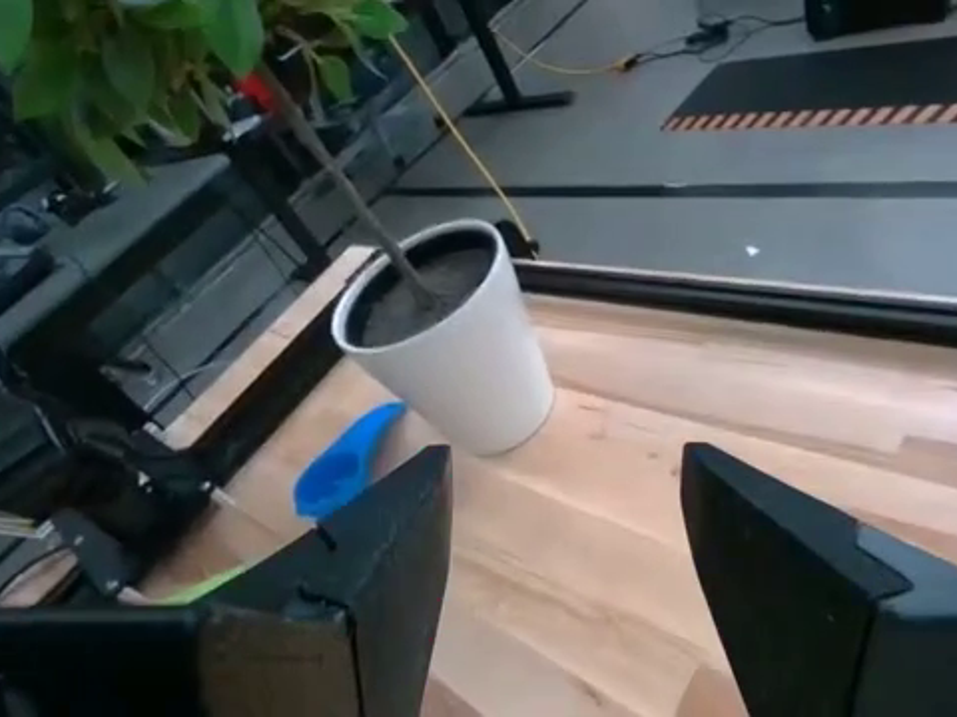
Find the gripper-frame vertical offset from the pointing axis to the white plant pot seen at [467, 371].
Down 10.0 cm
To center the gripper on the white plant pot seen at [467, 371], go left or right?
Left
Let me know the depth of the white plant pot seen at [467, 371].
42.5 cm
